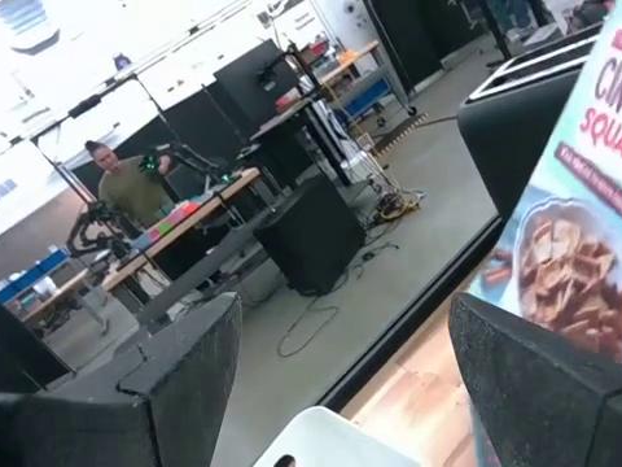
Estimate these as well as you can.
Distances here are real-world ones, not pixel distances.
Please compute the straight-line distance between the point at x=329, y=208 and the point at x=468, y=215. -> Roughly 2.7 feet.
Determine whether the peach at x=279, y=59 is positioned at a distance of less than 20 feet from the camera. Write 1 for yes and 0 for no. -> I'd need a view that shows the peach, and this one doesn't.
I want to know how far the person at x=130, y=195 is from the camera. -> Its depth is about 9.7 feet.
